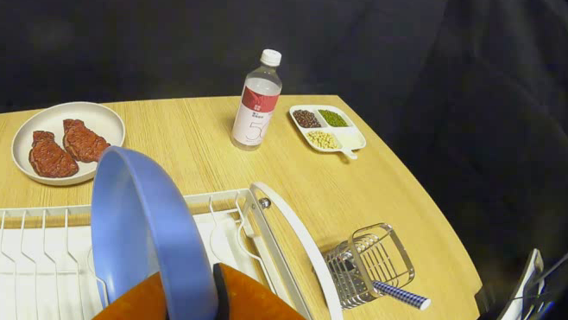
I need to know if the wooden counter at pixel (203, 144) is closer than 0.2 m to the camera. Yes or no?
no
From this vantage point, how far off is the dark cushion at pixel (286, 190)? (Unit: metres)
This image doesn't seem to have a dark cushion in it.
